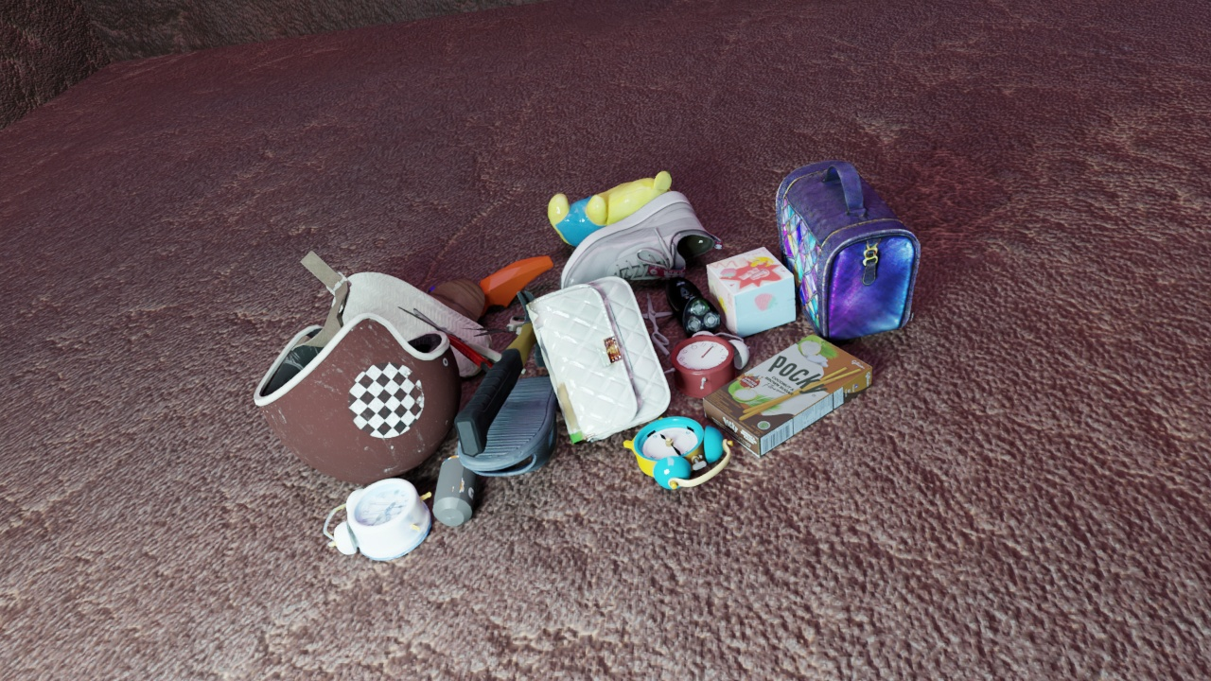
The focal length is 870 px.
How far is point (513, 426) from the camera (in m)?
1.022
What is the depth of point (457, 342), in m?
1.162
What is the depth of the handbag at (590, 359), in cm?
108.0
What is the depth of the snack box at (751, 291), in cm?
122.4
